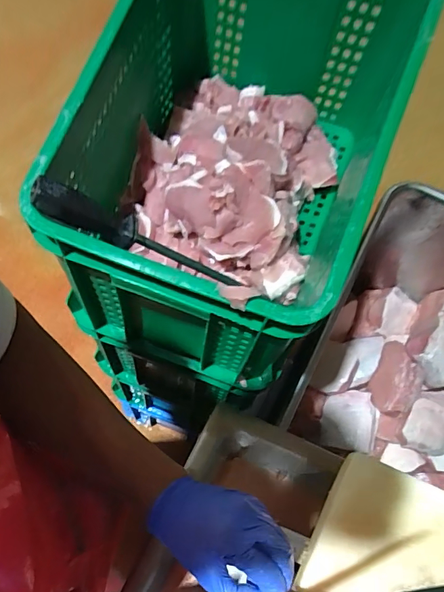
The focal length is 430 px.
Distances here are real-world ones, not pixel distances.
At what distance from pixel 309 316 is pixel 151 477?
0.23 meters

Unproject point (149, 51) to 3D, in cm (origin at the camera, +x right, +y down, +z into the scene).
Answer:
(-11.8, -32.3, 76.6)

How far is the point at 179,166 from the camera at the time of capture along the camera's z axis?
2.470 ft

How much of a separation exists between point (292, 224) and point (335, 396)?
50.3 centimetres

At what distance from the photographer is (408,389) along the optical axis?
3.326 ft

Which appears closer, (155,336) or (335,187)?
(155,336)

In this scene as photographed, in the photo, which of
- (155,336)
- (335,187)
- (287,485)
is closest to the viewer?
(287,485)

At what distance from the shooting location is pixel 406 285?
122.8 cm

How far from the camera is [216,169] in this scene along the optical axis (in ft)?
2.45

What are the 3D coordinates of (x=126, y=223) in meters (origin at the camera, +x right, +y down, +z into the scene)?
(-0.116, -0.068, 0.541)

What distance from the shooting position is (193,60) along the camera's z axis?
91.3 centimetres

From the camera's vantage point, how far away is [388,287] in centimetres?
121.9

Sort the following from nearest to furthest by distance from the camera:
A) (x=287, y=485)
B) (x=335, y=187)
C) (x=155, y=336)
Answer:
(x=287, y=485) < (x=155, y=336) < (x=335, y=187)

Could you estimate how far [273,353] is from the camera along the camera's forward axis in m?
0.58

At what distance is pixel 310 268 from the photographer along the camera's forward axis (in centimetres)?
72.7

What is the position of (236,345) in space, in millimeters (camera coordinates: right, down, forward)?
(16, 80, 597)

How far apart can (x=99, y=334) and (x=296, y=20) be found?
1.861 ft

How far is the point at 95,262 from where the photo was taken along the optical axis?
51.2cm

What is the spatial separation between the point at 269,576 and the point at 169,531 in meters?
0.09

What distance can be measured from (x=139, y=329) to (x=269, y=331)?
262 mm

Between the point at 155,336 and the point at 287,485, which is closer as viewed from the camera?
the point at 287,485

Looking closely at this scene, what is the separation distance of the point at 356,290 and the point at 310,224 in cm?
51.4
